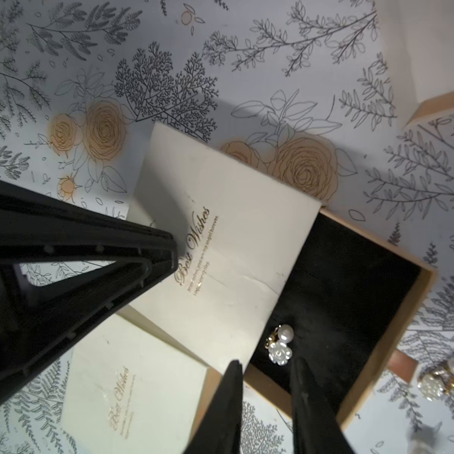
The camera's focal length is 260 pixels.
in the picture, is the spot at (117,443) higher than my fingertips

no

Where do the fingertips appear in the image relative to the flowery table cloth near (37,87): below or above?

below

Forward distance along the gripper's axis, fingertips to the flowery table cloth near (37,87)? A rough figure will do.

about 6 inches

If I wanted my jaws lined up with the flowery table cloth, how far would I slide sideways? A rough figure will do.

left 7 inches

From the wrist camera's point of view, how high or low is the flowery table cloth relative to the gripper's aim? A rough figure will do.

up 4 inches

